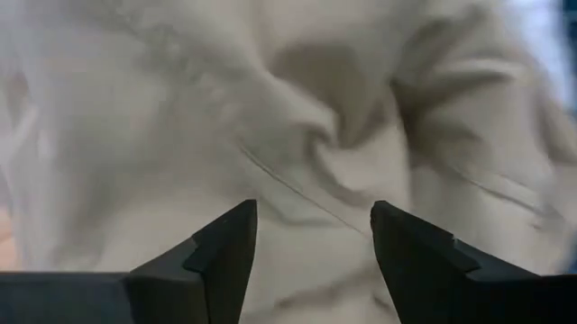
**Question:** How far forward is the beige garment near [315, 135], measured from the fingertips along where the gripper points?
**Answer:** 5 inches

